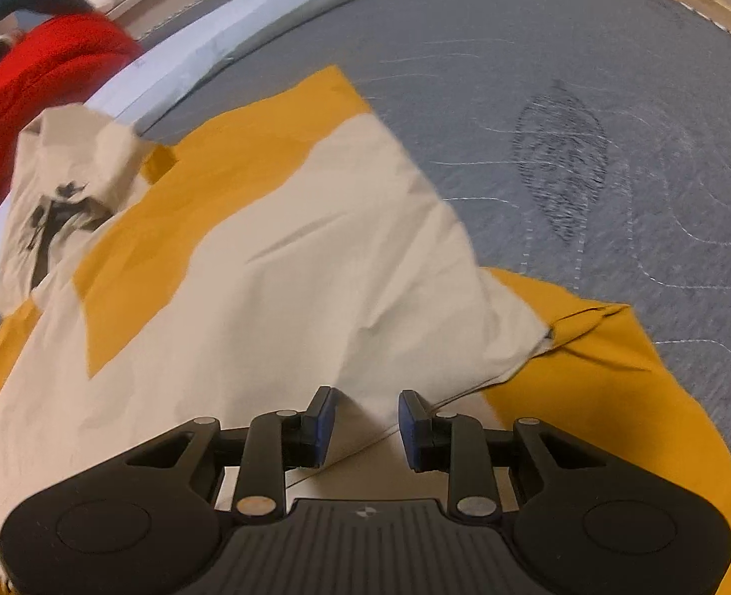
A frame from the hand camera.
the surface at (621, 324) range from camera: 0.145 meters.
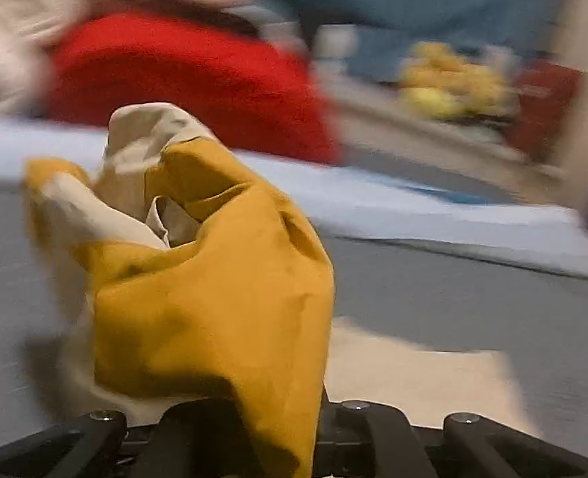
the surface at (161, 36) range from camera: 0.869 meters.
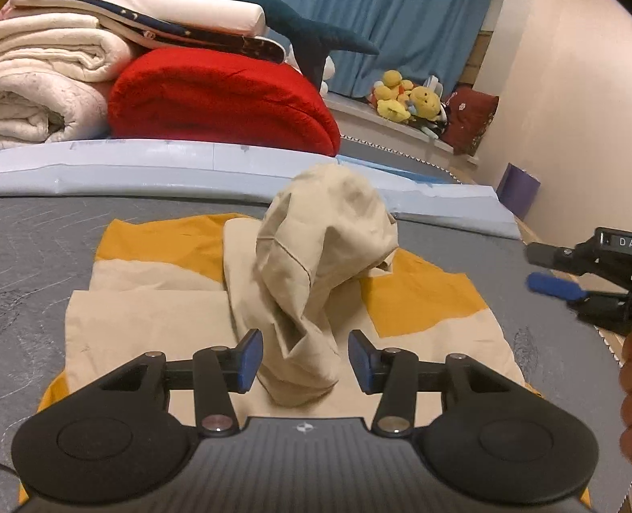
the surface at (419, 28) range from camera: 1.524 meters.
